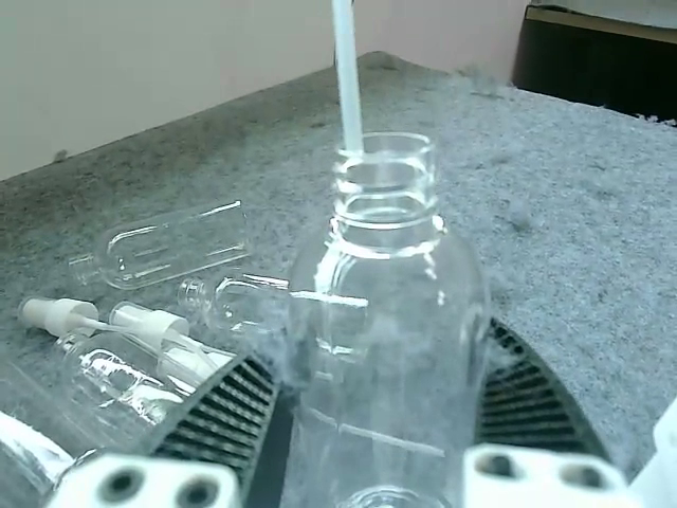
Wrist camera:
Ranking the point at 85,52 and the point at 607,72 by depth, the farther comes out as the point at 607,72.
The distance between the lens and the point at 532,383 is 9.8 cm.
As the crow flies, the point at 451,152 to the point at 625,157 is 16.8 cm.
distance from the point at 532,383 to the point at 109,130 is roughly 49.0 cm
The estimated depth of the point at 451,152 from the camera is 46.8 cm.
